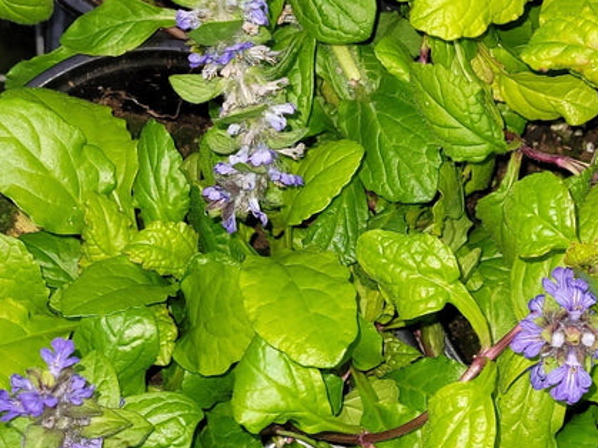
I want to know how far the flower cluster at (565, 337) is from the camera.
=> 49.1 cm
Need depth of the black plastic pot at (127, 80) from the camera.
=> 64.4 cm
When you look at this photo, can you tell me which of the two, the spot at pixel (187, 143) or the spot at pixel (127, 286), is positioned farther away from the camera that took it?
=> The spot at pixel (187, 143)
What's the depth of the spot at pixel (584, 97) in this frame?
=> 57.7 cm
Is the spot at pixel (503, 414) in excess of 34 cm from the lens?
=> Yep
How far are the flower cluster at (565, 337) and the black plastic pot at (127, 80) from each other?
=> 25.5 cm
